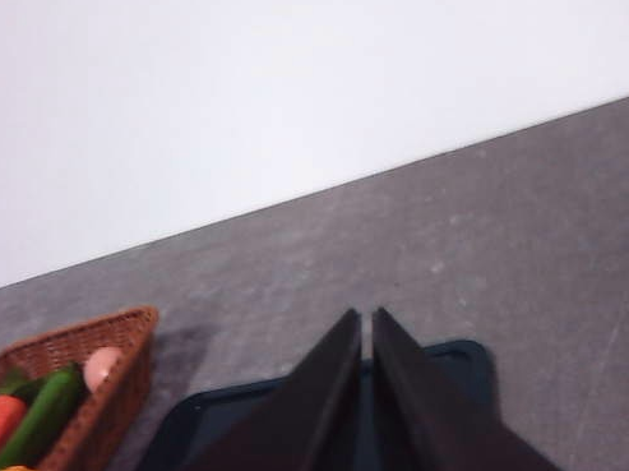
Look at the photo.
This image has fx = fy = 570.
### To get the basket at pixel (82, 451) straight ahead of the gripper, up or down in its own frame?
down

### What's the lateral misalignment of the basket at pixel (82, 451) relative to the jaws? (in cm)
20.1 to the left

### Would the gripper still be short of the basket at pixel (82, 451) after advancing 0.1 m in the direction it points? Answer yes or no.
Yes

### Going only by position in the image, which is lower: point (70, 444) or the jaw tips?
Point (70, 444)

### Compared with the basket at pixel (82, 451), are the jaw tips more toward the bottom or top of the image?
Top

